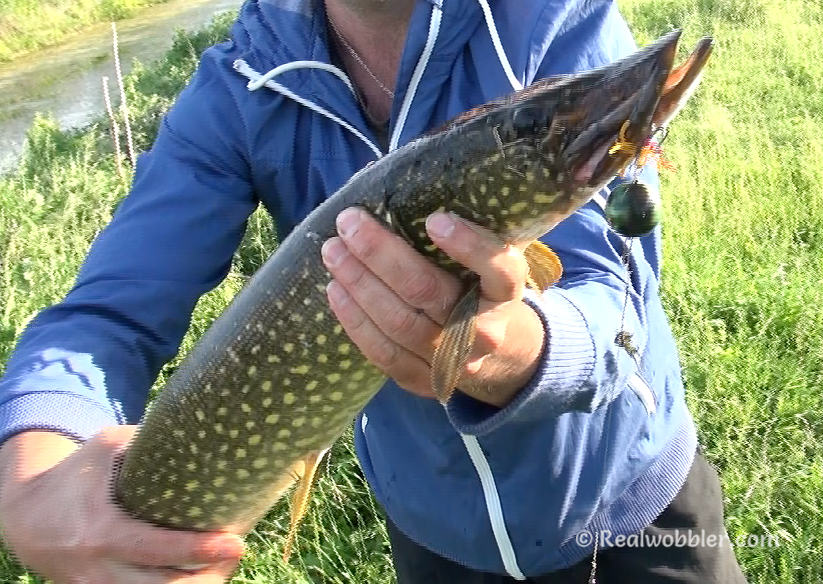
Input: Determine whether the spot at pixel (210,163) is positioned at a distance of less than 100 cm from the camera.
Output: Yes
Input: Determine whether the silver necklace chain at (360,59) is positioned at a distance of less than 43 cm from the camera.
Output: No
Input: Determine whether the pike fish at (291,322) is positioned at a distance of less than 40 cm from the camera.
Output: No
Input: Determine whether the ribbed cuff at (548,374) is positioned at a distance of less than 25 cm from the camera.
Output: No
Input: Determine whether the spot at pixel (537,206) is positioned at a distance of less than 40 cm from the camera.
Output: No
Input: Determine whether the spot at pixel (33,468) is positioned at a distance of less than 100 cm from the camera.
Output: Yes
